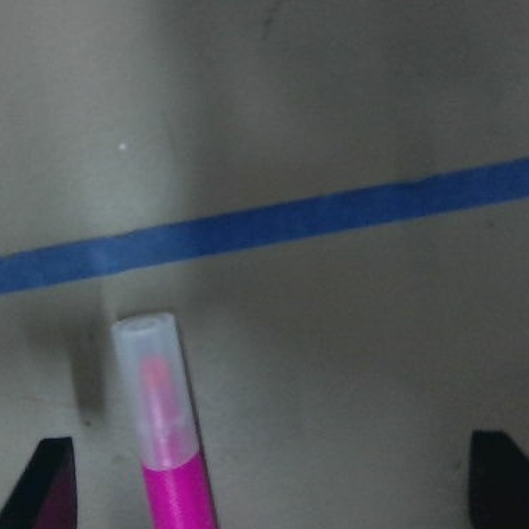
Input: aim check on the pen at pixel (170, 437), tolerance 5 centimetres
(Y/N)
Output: Y.
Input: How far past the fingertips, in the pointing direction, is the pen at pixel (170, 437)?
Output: 0.5 centimetres.
